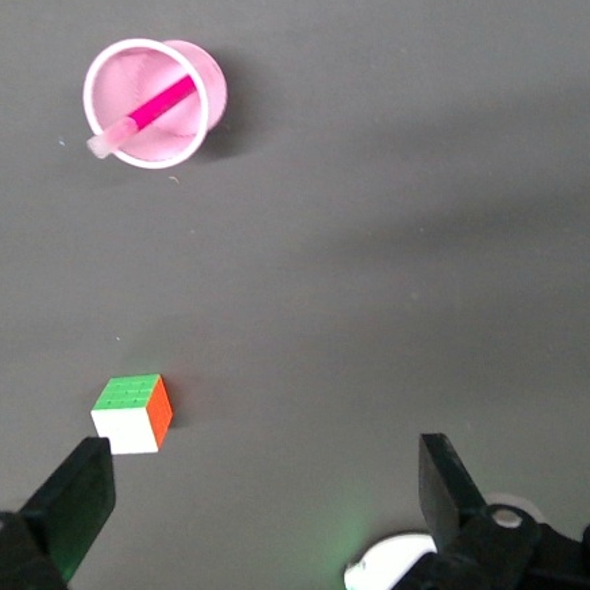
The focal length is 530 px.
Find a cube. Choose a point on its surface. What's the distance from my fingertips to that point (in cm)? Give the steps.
Where the fingertips would meet: pixel (268, 469), depth ≈ 16.4 cm
Cube: pixel (132, 413), depth ≈ 54.6 cm
Forward = object depth − fingertip depth = 54.6 − 16.4 = 38.2 cm
Right of the fingertips ≈ -16.6 cm
Down from the fingertips ≈ 8.6 cm
Distance = √(forward² + right² + down²) = √(38.2² + (-16.6)² + 8.6²) = 42.5 cm
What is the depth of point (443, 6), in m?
0.43
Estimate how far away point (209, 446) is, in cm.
63.7
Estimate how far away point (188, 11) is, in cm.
43.7
